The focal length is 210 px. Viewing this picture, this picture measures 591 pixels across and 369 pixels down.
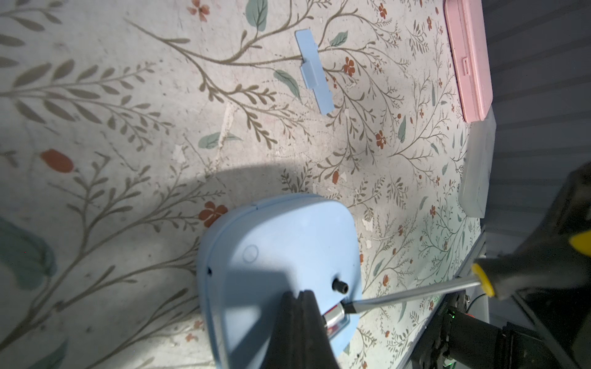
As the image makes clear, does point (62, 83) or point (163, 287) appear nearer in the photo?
point (62, 83)

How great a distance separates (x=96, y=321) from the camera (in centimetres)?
8.5

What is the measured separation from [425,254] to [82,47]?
1.184 ft

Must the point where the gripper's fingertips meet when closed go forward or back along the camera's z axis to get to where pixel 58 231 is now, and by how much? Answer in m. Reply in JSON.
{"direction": "back", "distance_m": 0.017}

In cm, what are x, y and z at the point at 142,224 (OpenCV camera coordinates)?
(-6.9, 1.7, 9.4)

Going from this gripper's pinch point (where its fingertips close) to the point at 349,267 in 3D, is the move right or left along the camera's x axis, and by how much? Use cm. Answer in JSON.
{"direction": "right", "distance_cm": 2.9}

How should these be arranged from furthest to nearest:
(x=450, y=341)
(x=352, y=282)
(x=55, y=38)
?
(x=450, y=341) → (x=352, y=282) → (x=55, y=38)

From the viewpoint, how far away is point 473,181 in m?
0.361

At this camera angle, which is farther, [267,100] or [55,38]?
[267,100]

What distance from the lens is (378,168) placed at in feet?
0.694

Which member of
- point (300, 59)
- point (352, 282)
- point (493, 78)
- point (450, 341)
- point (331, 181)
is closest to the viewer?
point (352, 282)

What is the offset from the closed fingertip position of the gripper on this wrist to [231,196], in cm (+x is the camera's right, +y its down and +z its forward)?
(-3.6, -4.4, 2.4)

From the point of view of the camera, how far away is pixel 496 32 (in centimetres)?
41.0

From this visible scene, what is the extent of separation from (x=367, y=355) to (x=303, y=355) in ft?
0.626

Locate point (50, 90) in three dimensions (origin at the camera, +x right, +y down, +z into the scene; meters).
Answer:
(-0.091, -0.033, 0.077)

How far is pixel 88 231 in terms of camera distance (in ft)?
0.273

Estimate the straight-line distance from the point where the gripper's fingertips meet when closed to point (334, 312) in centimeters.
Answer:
2.8

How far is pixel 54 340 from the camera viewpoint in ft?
0.255

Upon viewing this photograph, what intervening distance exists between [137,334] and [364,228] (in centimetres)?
17.4

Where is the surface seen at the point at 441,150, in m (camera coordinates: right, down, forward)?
(0.224, -0.049, 0.316)

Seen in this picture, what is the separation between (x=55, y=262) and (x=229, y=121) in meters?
0.091

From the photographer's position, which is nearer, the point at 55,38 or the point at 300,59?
the point at 55,38

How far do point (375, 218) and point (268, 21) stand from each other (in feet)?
0.589

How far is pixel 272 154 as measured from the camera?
135 millimetres

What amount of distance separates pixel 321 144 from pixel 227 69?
0.264 ft

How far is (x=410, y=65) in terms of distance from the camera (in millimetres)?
252

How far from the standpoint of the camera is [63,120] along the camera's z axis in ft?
0.258
